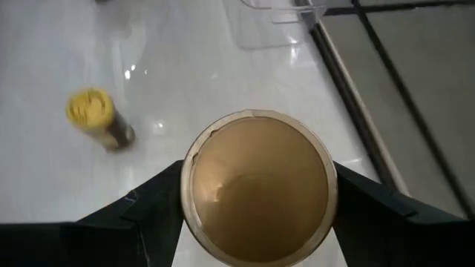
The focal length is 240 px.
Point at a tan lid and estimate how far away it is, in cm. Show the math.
Pixel: (257, 186)
Edge pixels: (181, 188), (337, 188)
Apparent size = 337 − 181 = 156 px
Real size ≈ 5.7 cm
Distance = focal length × real size / apparent size = 240 × 5.7 / 156 = 8.8 cm
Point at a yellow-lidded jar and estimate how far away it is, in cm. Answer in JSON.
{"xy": [99, 117], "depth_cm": 27.2}
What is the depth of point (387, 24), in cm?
162.6
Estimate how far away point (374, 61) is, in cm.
150.1
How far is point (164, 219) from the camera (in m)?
0.074
